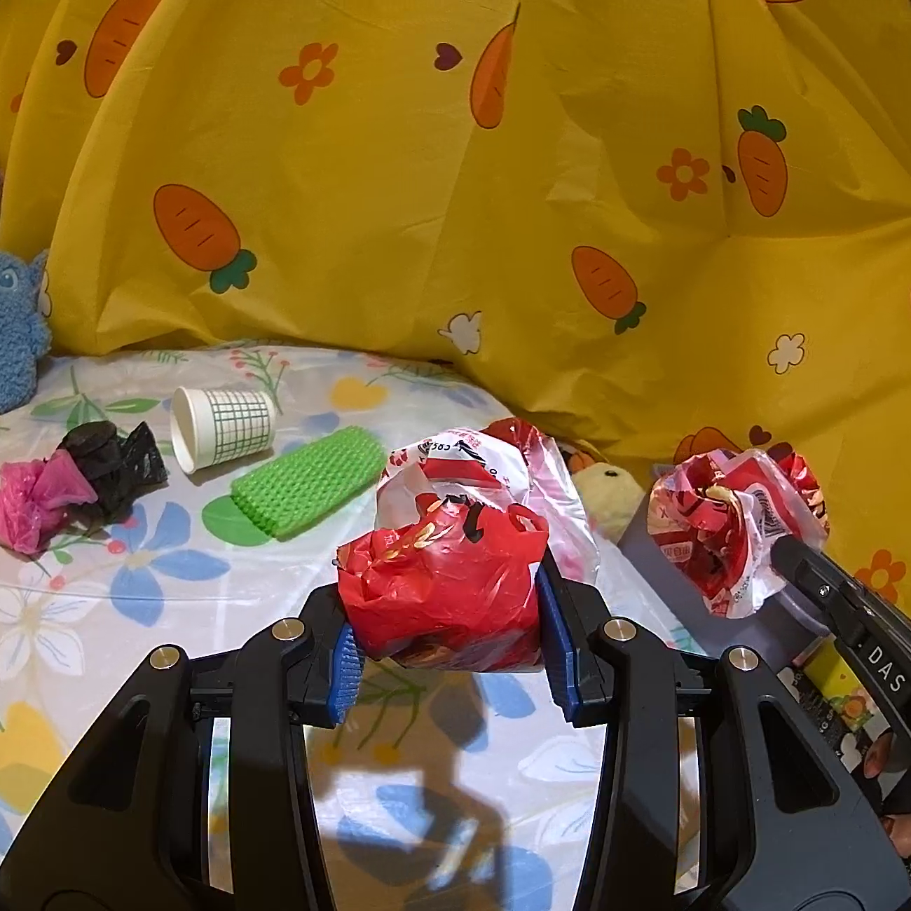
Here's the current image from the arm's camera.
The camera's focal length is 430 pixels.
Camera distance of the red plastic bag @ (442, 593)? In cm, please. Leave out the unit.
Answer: 8.5
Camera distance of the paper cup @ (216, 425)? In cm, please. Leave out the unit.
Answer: 28.2
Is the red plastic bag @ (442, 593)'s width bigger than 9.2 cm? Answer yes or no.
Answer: no
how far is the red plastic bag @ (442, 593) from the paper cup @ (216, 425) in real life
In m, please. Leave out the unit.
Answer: 0.267
